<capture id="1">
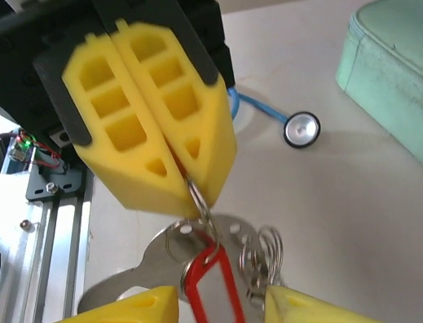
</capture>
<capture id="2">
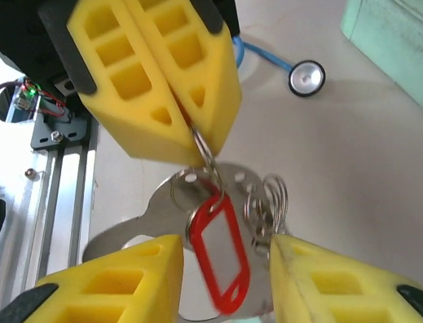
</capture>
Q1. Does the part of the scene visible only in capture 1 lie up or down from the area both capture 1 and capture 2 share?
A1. Up.

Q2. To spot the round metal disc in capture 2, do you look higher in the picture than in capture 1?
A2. Yes.

